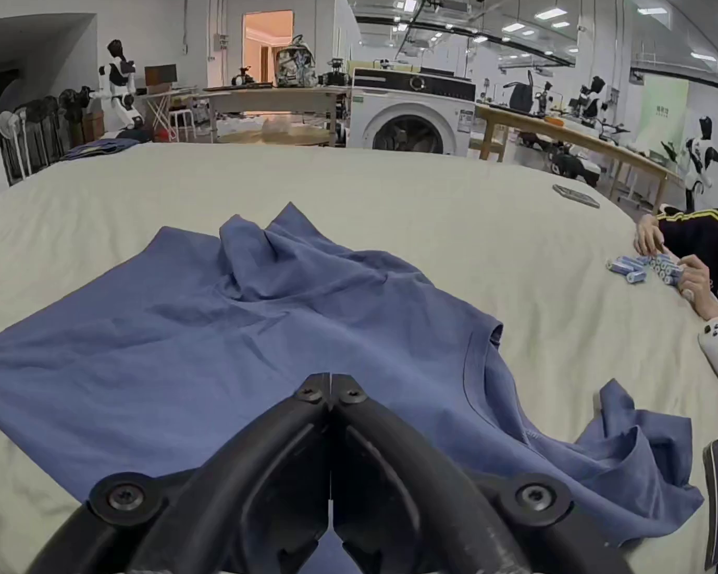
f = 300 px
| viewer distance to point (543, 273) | 14.7 inches |
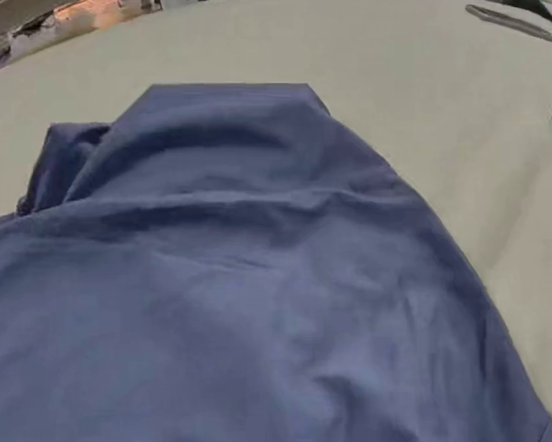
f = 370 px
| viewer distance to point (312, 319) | 5.9 inches |
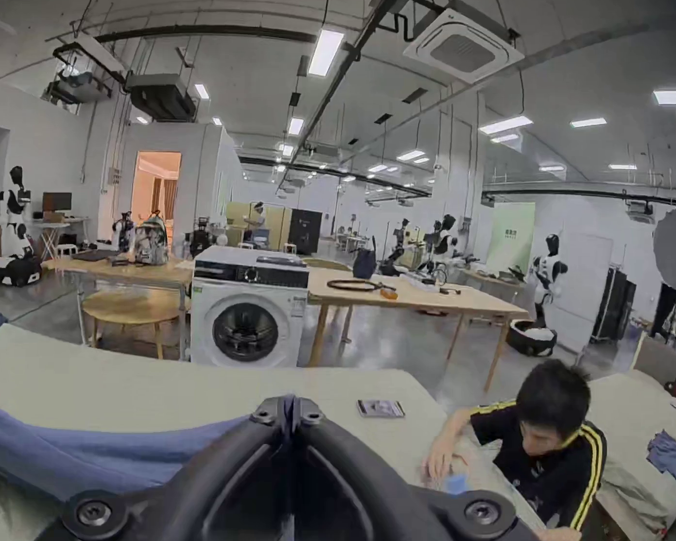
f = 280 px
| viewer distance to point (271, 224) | 295.5 inches |
